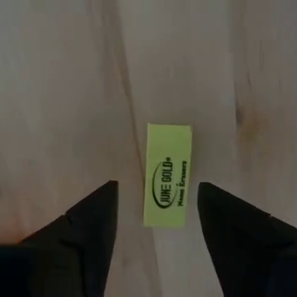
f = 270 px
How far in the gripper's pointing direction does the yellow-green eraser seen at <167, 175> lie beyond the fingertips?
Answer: 2.0 cm
